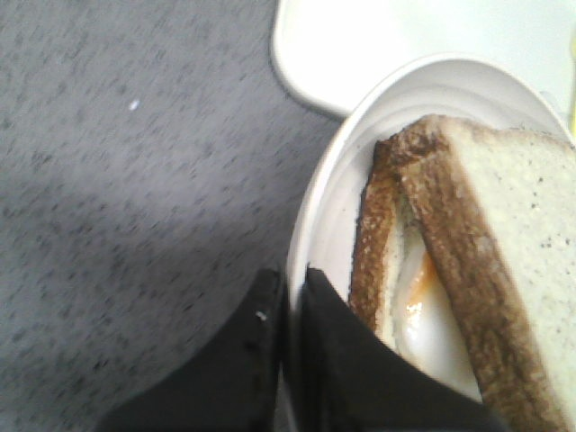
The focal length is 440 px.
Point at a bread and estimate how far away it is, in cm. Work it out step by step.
Position in the image: (490, 195)
Edge pixels: (476, 123), (476, 375)
Span in the image = 375 - 123 = 252 px
Physical span ≈ 8.1 cm
Depth = focal length * physical span / span in the image = 440 * 8.1 / 252 = 14.1 cm
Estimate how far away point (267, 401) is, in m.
0.071
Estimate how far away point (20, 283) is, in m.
0.176
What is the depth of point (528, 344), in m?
0.126
